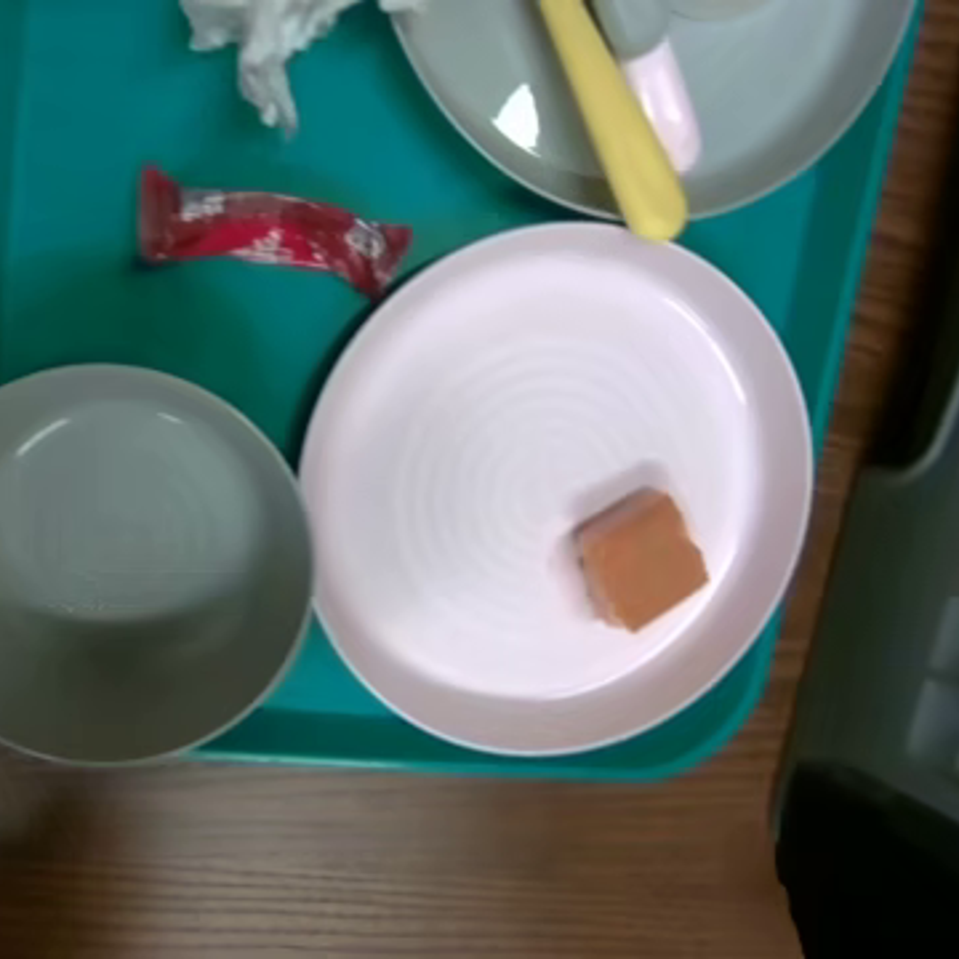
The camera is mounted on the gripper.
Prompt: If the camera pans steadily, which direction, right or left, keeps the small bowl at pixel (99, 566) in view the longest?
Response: Left.

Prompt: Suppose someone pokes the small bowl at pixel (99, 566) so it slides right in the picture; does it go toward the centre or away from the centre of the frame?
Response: Toward the centre.

